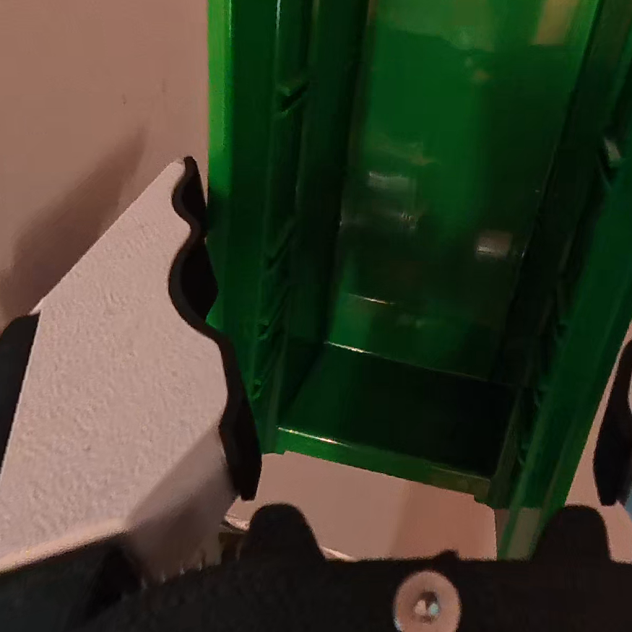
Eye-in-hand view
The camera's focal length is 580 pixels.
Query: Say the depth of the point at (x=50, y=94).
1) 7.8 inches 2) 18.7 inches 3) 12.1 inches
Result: 3
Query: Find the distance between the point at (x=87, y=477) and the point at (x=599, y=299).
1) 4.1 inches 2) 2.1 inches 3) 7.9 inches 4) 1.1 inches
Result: 1
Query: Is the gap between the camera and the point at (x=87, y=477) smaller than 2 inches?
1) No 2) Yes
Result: 1
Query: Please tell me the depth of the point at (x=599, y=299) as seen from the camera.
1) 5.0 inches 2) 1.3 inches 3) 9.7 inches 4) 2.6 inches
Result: 1
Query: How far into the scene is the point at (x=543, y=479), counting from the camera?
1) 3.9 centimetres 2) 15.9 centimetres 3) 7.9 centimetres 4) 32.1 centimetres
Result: 2
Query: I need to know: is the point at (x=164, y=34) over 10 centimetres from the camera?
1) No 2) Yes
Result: 2
